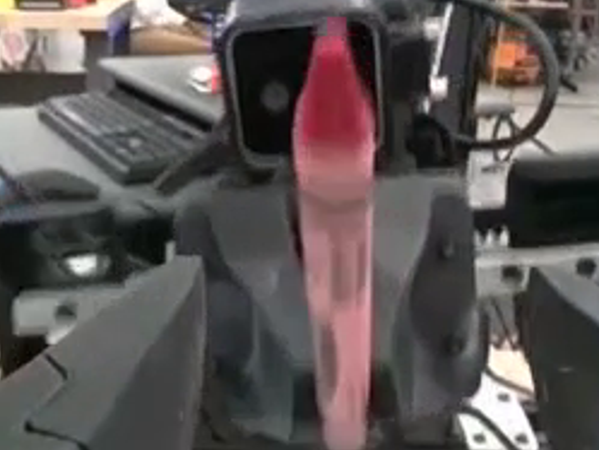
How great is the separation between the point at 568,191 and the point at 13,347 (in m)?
0.169

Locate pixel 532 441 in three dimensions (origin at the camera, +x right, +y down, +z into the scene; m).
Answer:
(0.169, 0.156, 0.578)

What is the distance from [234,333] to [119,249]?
0.056m

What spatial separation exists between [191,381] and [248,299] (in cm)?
10.5

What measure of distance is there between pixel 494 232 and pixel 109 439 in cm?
18.8

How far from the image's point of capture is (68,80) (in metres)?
2.530

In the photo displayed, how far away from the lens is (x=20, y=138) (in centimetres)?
111.7

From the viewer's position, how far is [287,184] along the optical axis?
0.214 meters

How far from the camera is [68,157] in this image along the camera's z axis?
1.033m

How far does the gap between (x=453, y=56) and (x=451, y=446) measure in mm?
279

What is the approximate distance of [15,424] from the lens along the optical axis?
0.208ft

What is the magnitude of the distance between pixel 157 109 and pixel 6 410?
1.158 meters

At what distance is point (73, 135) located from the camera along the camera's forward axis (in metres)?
1.096

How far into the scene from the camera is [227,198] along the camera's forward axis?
0.211m

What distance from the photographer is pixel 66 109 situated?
122.0 centimetres

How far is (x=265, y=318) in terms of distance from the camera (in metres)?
0.198

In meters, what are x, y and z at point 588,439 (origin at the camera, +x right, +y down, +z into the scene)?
(0.032, 0.024, 0.089)

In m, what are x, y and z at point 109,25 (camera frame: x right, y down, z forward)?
(-0.546, -0.573, 2.191)
